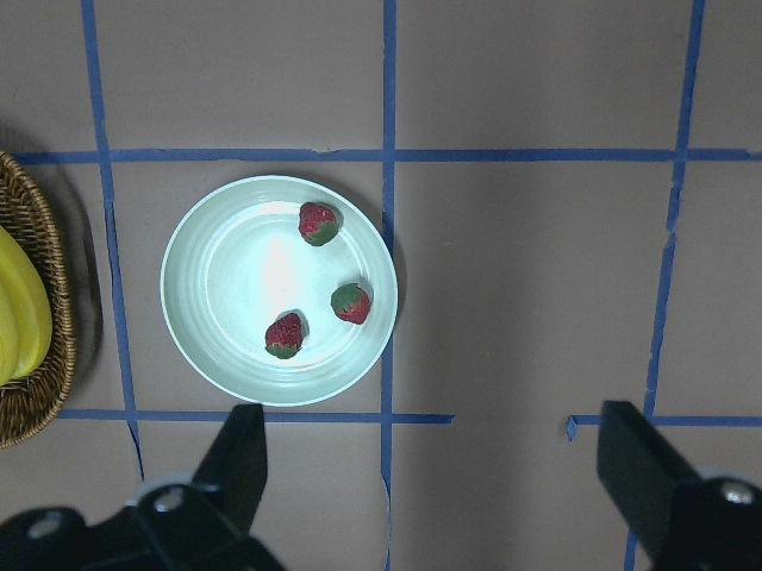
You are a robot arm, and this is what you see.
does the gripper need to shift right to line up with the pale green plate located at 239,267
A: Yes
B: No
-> B
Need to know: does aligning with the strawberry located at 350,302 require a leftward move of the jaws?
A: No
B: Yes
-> B
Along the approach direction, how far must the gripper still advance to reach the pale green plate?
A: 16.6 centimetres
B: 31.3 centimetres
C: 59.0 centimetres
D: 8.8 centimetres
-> B
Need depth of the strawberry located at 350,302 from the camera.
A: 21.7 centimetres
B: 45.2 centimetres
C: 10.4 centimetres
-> B
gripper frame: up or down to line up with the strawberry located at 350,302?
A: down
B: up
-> A
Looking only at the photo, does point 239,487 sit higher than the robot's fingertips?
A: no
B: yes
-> A
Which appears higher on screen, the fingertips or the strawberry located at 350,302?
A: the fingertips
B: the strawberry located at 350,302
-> B
